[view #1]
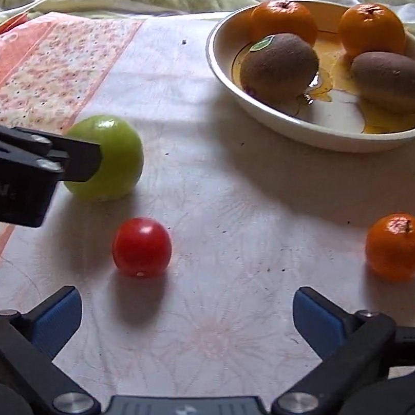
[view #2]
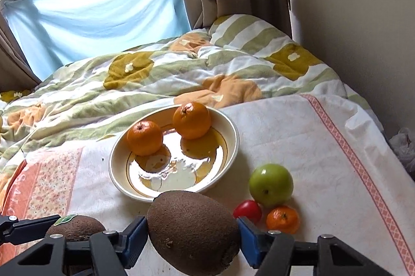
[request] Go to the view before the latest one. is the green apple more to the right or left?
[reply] left
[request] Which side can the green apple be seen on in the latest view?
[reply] right
